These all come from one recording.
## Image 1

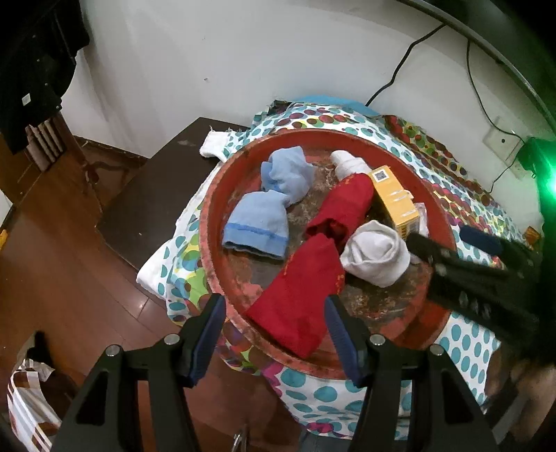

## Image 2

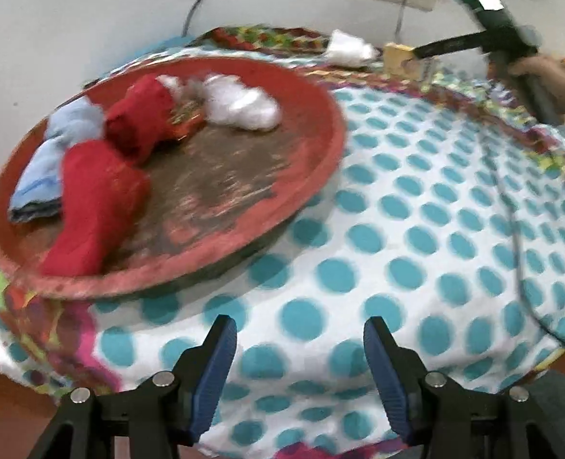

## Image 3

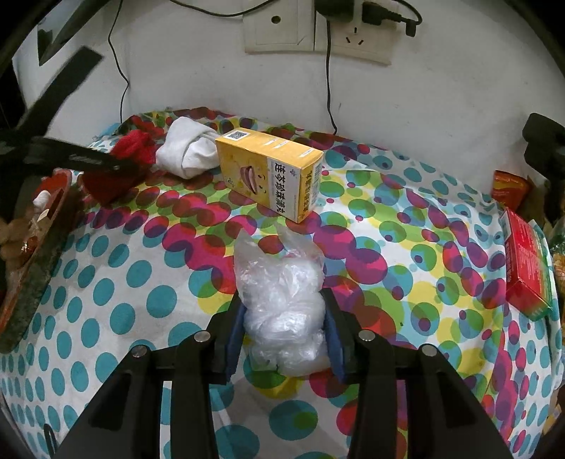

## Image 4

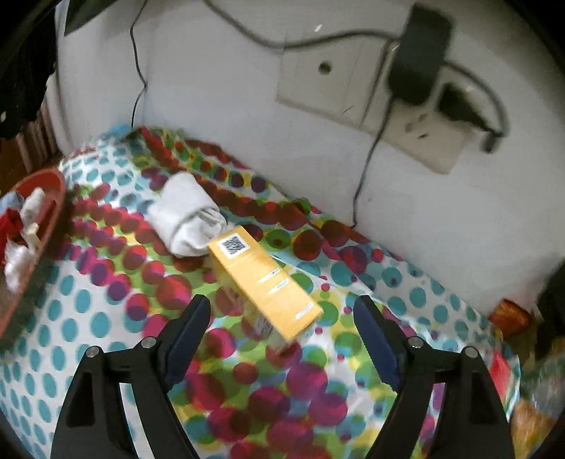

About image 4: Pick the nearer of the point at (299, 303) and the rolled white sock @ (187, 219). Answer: point at (299, 303)
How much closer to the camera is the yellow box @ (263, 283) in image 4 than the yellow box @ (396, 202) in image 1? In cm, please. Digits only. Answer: 6.8
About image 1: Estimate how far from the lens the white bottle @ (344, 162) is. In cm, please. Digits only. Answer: 26.2
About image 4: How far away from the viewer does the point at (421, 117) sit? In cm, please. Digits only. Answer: 12.1
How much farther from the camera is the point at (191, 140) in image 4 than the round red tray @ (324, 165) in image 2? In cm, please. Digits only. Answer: 9.0
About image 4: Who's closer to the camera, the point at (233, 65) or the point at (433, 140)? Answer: point at (433, 140)
